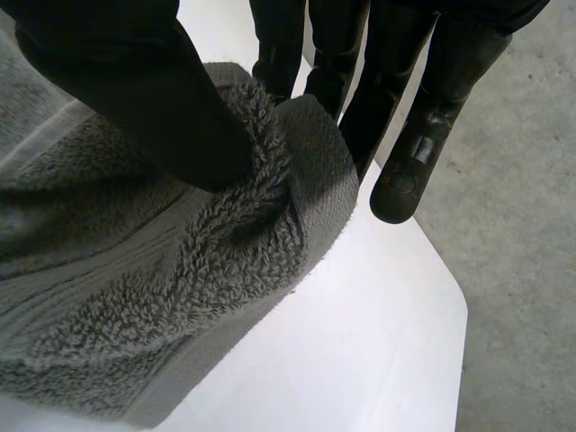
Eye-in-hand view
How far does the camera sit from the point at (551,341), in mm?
~626 mm.
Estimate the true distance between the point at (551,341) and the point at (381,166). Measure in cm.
~43 cm.
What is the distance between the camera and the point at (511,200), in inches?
~23 in.
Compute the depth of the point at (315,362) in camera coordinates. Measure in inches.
~12 in.
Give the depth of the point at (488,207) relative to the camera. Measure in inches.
~24 in.
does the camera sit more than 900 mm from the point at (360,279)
No.
